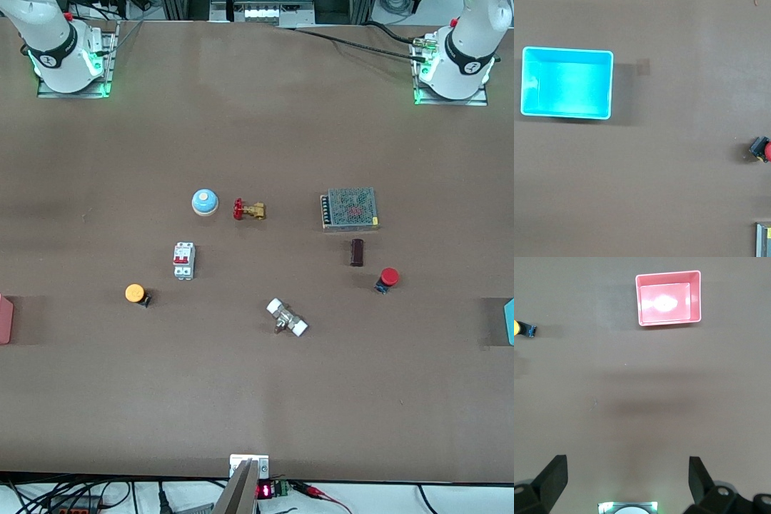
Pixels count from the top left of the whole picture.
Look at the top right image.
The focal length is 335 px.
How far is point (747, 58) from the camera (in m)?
0.595
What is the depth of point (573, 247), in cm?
61.8
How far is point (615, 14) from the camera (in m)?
0.589
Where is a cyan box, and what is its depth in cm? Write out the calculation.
Position in the image: (566, 82)
Endpoints: (521, 80), (611, 85)
Apparent span = √((611 - 521)² + (85 - 80)²) = 90 px
Real span ≈ 15.1 cm
Depth = focal length · real span / apparent span = 335 · 15.1 / 90 = 56.2 cm
